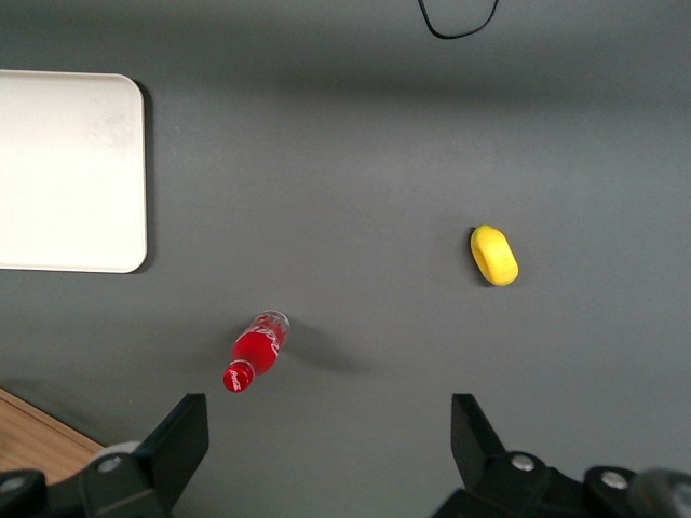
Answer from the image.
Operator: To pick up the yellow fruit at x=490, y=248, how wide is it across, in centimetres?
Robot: Maybe 4.9cm.
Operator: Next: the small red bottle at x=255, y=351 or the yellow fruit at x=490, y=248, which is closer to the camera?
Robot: The small red bottle sits closer.
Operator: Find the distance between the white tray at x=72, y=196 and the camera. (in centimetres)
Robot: Roughly 58.1cm.
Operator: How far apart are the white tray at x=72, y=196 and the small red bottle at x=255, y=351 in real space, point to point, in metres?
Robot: My estimate is 0.360m.
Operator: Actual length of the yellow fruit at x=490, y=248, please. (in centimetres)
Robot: Around 8.4cm long.
